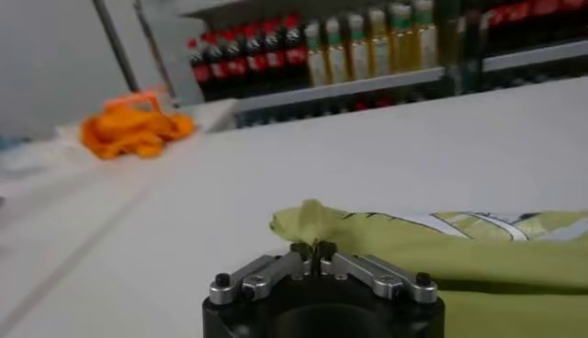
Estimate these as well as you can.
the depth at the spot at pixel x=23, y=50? Approximately 62.1 inches.
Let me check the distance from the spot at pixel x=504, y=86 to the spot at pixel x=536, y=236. About 44.3 inches.
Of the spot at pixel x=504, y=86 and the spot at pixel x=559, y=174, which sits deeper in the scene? The spot at pixel x=504, y=86.
